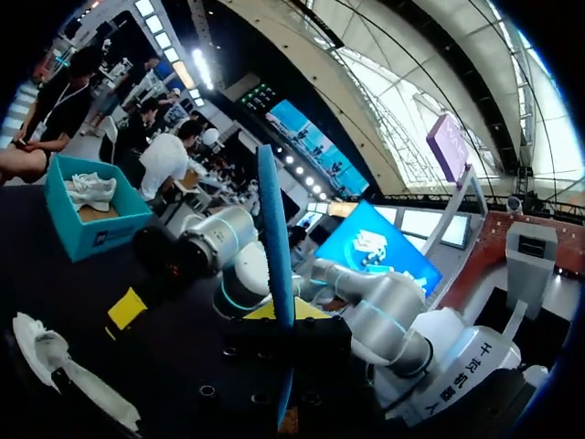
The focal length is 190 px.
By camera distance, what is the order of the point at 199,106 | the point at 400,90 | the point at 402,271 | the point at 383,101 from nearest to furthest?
the point at 402,271, the point at 400,90, the point at 383,101, the point at 199,106

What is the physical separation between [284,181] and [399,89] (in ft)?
16.671

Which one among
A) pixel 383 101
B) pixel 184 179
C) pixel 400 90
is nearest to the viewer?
pixel 184 179

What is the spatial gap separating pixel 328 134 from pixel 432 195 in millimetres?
4209

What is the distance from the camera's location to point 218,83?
5.415 meters

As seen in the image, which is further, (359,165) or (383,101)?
(359,165)

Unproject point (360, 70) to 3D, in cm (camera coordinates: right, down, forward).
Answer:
(208.6, -457.8, 416.9)

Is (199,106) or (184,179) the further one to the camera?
(199,106)

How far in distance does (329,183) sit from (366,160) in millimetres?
1622

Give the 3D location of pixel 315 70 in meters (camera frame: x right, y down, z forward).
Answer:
(0.778, -4.787, 4.636)

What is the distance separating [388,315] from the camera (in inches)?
11.18

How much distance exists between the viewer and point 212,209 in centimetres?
302.2

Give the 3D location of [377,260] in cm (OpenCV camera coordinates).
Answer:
(70.1, 29.7, 144.9)

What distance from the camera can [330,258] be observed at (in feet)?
5.020

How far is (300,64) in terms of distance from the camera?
4512 mm

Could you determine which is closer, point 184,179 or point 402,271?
point 402,271

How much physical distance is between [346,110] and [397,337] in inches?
260.29

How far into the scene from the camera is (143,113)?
1.223 meters

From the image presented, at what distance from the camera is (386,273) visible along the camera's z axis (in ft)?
1.136

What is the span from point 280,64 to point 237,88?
6.057 feet

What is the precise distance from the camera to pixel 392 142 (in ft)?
16.254

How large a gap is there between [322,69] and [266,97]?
230.7 cm

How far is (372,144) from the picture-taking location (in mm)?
5712
